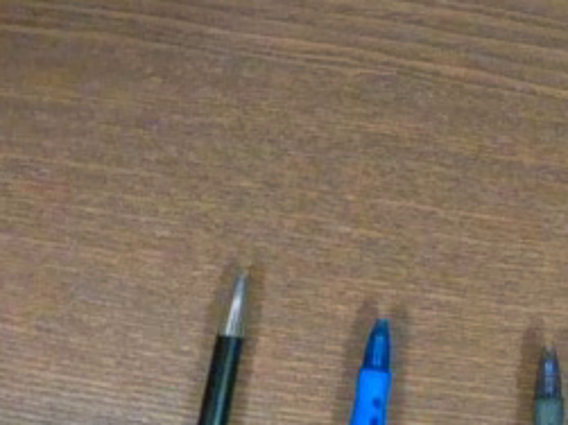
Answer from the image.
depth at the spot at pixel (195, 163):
27.1 cm.
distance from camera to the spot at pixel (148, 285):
26.8 cm.
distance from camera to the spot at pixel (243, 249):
26.3 cm.
